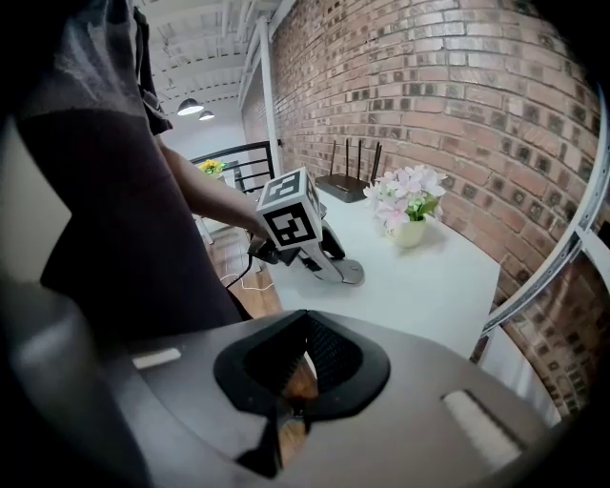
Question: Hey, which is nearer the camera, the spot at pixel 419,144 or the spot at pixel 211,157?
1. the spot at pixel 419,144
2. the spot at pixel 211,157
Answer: 1

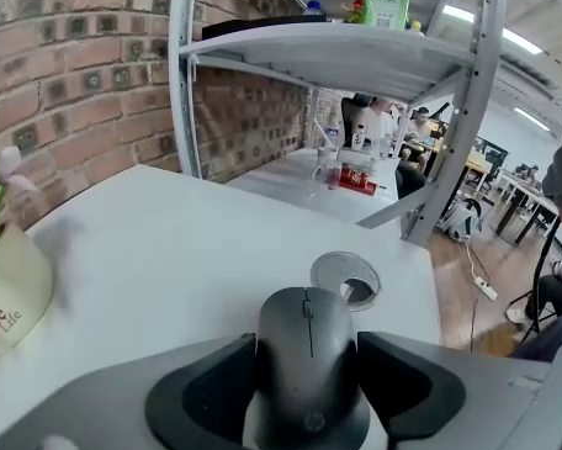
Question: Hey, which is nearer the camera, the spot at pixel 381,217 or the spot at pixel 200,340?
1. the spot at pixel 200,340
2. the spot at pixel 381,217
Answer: 1

